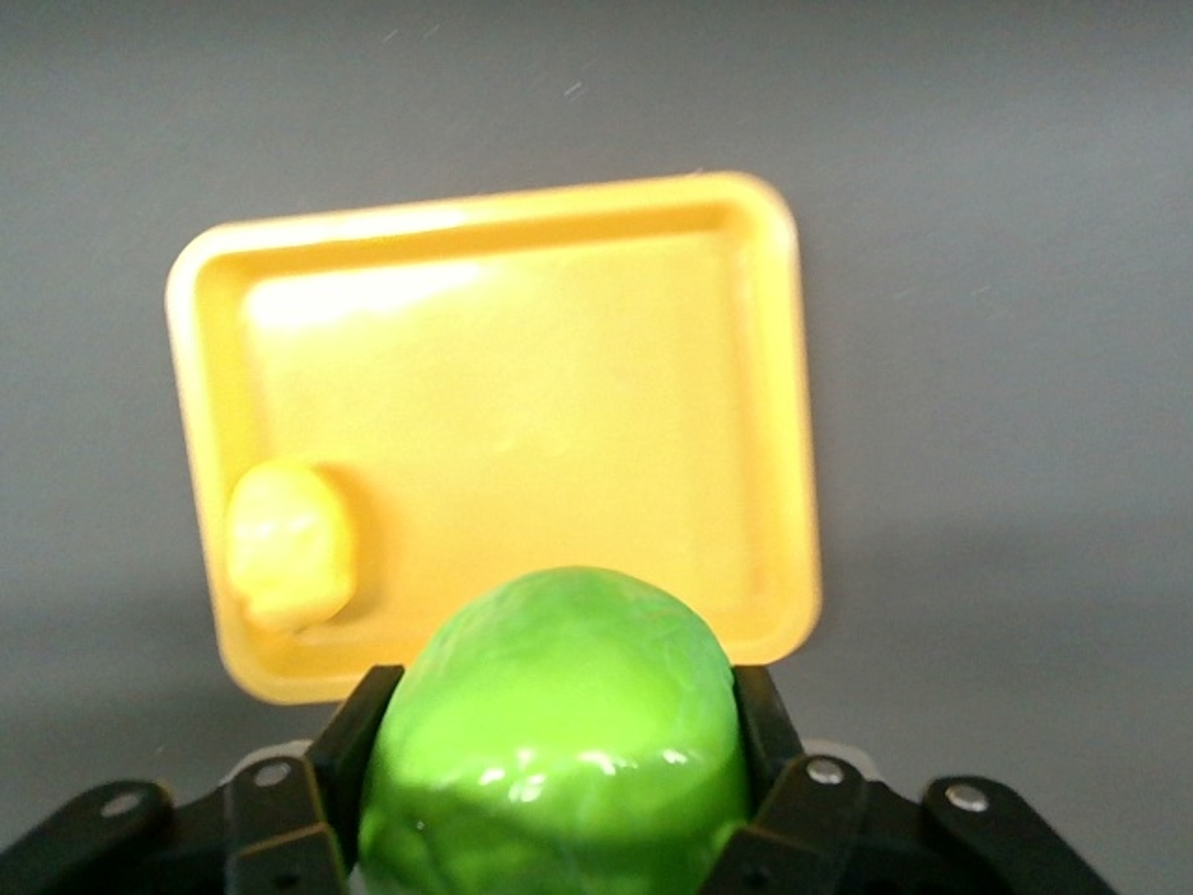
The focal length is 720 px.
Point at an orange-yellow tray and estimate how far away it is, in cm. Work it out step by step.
Position in the image: (552, 377)
Edges: (192, 464), (805, 412)
Span in the image = √((805 − 192)² + (464 − 412)²) = 615 px
Physical span ≈ 32.9 cm
Depth = focal length × physical span / span in the image = 720 × 32.9 / 615 = 38.5 cm
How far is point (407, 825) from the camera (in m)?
0.118
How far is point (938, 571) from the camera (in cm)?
41.9
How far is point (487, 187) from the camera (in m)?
0.397
